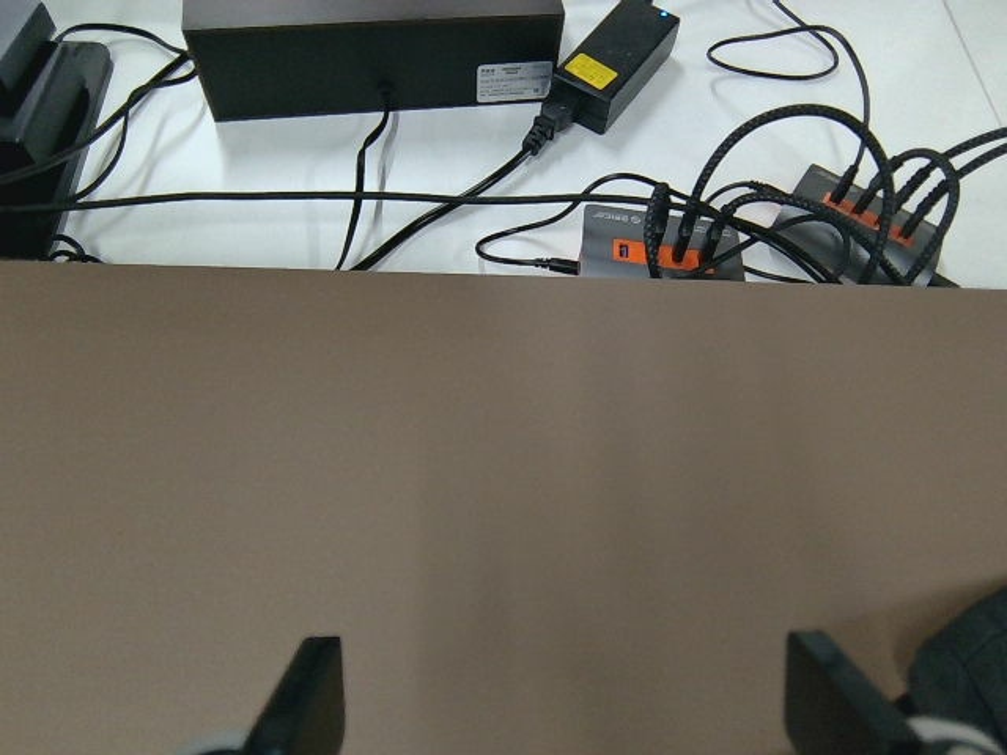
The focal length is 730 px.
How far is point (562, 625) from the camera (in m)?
0.274
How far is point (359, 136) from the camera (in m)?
0.476
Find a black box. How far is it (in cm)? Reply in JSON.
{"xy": [274, 58], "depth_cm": 44.1}
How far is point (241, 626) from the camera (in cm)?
26.7
